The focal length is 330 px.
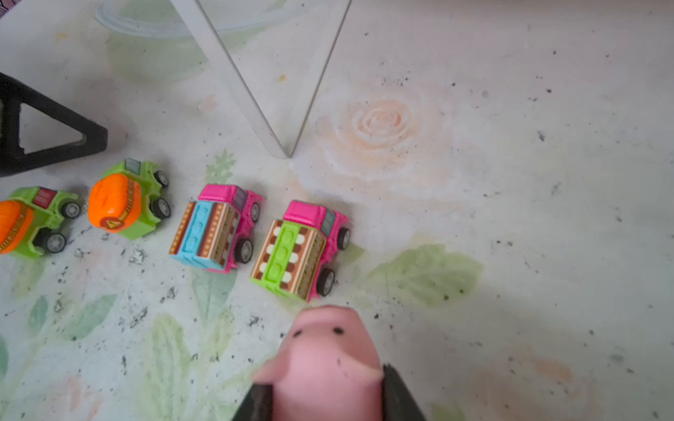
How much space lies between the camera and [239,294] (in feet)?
0.581

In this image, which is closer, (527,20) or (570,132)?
(570,132)

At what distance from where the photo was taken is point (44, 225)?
20.8 cm

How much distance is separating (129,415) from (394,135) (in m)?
0.199

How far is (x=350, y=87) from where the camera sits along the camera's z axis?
0.221 meters

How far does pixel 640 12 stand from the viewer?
19.7 cm

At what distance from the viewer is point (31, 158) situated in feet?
0.693

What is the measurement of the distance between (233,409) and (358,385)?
103 mm

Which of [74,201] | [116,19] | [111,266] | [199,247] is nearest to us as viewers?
[199,247]

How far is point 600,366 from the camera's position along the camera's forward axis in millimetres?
133

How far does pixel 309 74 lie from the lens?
235 mm

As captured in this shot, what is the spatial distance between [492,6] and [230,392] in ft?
0.903

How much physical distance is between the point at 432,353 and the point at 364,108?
0.139 meters

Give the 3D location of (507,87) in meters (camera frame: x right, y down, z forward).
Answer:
(0.101, -0.068, 0.195)

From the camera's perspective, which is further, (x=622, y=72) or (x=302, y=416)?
(x=622, y=72)

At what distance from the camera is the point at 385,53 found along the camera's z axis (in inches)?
8.94

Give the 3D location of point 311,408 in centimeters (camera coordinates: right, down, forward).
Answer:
(-0.6, 4.5, 8.1)

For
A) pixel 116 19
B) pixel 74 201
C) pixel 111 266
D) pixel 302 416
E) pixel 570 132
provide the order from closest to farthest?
pixel 302 416
pixel 570 132
pixel 111 266
pixel 74 201
pixel 116 19

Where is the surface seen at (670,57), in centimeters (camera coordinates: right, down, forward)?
(18.1, -7.9, 18.1)

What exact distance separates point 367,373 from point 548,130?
163 millimetres

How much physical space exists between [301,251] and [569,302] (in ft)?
0.383

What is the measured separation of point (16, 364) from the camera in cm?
18.8

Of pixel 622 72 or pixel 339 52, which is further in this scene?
pixel 339 52
